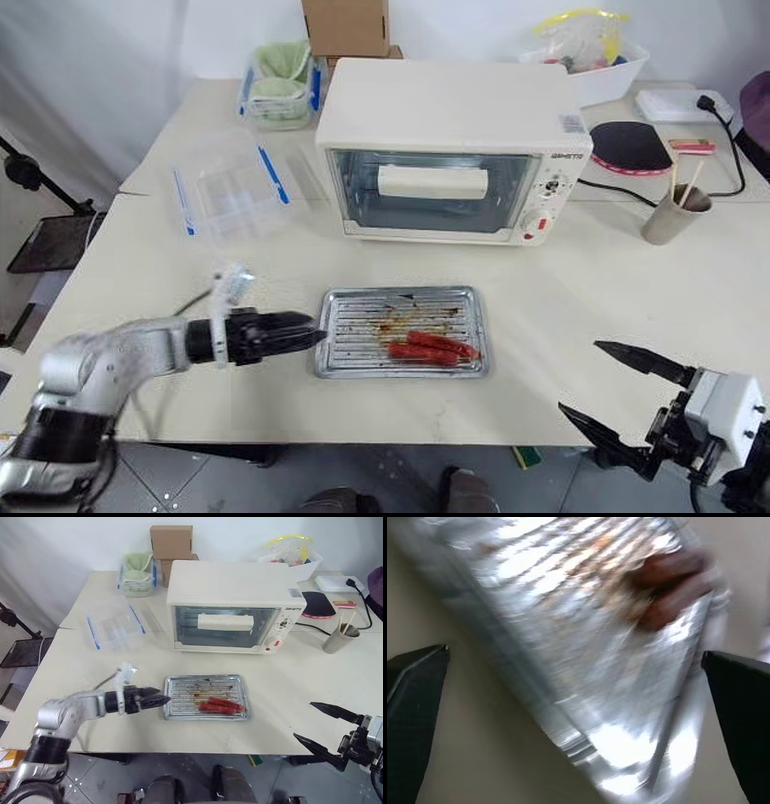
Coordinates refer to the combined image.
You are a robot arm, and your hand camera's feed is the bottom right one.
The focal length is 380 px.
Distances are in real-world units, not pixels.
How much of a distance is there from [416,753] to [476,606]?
5.6 centimetres

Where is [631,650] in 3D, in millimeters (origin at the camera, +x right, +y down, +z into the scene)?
(25, -5, 188)

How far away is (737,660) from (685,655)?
5.44 inches

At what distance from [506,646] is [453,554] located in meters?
0.036

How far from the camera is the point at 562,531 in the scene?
0.183 metres

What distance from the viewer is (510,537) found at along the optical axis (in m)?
0.152

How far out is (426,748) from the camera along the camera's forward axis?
0.272 feet

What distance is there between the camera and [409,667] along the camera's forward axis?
0.245ft

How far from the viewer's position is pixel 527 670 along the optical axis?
123 mm

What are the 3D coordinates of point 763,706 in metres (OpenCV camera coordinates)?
(0.036, 0.009, 0.078)

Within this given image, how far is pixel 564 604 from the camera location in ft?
0.537

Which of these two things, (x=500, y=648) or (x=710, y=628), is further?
(x=710, y=628)

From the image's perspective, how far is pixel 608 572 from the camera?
201 mm

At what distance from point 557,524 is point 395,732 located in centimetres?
14.2

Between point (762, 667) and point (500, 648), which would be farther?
point (500, 648)

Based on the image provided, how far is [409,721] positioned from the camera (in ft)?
0.238

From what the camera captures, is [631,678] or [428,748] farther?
[631,678]
